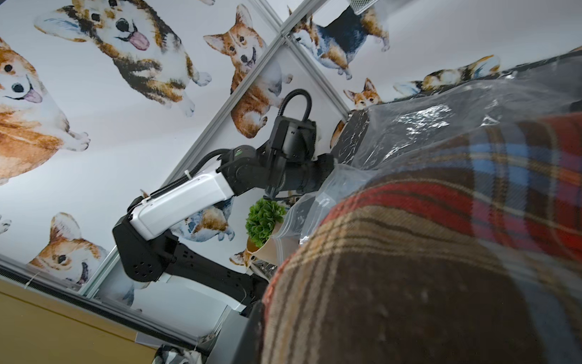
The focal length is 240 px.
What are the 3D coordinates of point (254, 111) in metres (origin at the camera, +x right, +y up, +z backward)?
(-0.140, 0.248, -0.891)

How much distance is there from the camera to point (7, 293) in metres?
0.646

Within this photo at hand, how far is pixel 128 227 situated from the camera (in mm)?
383

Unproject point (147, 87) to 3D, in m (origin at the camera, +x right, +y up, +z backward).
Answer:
(-0.434, 0.265, -0.709)

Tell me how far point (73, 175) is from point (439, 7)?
103.0 cm

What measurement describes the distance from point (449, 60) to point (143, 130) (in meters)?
0.912

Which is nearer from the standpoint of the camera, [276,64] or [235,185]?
[235,185]

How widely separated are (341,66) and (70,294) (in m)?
1.072

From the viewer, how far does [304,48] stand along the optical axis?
0.940 meters

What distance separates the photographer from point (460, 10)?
57.2 centimetres

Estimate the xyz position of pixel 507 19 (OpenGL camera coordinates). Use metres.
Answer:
(0.487, 0.342, -0.538)

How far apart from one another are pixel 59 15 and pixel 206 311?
2.924 ft

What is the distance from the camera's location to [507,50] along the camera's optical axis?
0.580 m

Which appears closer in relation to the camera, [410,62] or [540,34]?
[540,34]

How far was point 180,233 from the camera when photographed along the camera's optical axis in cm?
77.7

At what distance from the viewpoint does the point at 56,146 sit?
2.008 ft

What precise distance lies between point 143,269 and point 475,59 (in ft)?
2.954

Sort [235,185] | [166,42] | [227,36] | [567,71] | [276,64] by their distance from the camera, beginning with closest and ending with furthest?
[235,185]
[567,71]
[166,42]
[227,36]
[276,64]

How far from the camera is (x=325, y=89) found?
102.8 centimetres

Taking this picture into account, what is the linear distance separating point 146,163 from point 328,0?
2.390 ft

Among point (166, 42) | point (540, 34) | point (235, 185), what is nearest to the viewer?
point (235, 185)

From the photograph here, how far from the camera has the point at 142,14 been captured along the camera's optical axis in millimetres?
696

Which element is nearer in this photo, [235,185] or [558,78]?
[235,185]
